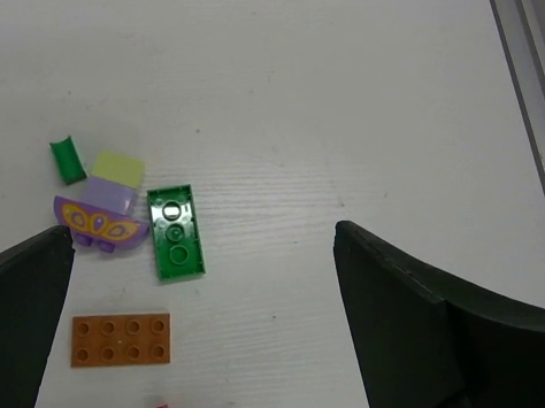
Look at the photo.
If y counts upward from the bottom of the image, does min(y of the green brick at x=117, y=168, y of the orange-brown brick at x=107, y=340) equal the y of the green brick at x=117, y=168? no
In a sideways sweep starting at the far right edge of the camera view, does the gripper line up with the green brick at x=117, y=168 after or before its current spot? after
Scanning the photo from top to bottom, which of the orange-brown brick at x=107, y=340 or the green brick at x=117, y=168 would you reach first? the green brick
